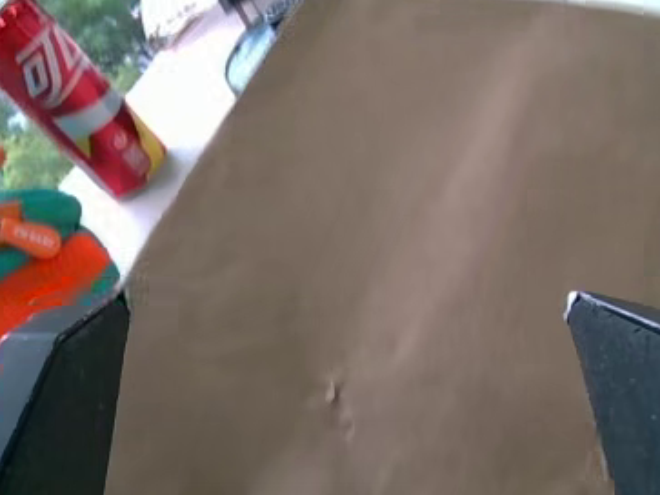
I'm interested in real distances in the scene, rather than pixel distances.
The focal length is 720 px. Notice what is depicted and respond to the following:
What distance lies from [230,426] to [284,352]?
2.7cm

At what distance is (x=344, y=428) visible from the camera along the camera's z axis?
18.9 cm

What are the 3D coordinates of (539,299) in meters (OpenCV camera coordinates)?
(0.056, 0.014, 0.196)

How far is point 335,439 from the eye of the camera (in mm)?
187

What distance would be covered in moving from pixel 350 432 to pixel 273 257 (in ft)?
0.215

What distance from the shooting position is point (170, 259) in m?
0.231

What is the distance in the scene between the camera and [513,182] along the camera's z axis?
0.216 meters

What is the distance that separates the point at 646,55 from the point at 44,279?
0.733ft

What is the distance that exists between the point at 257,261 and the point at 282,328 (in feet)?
0.087

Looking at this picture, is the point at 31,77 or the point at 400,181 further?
the point at 31,77

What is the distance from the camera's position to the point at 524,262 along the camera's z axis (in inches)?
8.04

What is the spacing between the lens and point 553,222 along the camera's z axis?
8.11 inches

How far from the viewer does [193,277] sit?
0.226 m

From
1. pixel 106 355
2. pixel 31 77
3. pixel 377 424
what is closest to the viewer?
pixel 106 355

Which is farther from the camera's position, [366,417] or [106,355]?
[366,417]

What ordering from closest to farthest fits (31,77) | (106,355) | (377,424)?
(106,355) → (377,424) → (31,77)

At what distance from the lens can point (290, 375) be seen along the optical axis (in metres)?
0.204

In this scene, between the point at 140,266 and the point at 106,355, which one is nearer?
the point at 106,355

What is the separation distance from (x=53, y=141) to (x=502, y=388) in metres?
0.339

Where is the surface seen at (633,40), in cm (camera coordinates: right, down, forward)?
(9.1, -6.2, 22.2)

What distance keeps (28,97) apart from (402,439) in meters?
0.325

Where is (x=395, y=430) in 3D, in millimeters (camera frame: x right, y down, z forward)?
(17, 47, 184)

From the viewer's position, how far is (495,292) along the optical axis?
0.202 metres
